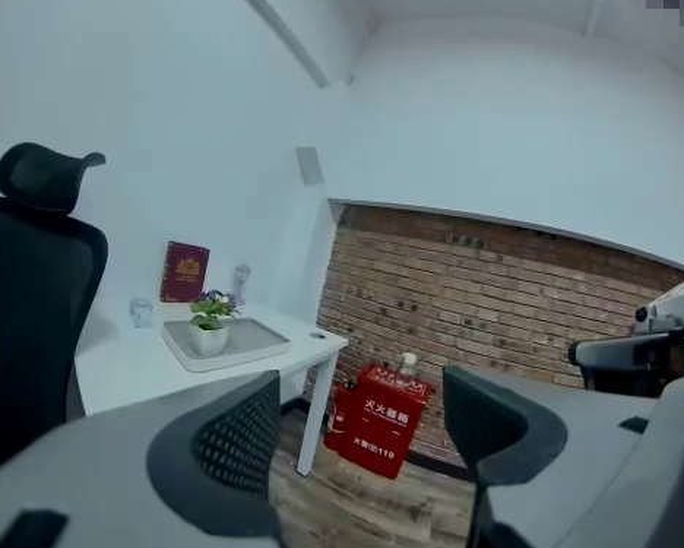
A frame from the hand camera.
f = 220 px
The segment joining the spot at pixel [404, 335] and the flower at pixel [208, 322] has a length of 94 centimetres.
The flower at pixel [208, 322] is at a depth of 45 centimetres.
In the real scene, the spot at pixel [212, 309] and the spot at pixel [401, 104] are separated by 139 centimetres, point to point.
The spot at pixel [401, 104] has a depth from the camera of 107 centimetres.
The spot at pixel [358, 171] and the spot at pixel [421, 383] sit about 119 centimetres from each other.
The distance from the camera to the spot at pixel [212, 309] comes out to 44 centimetres.
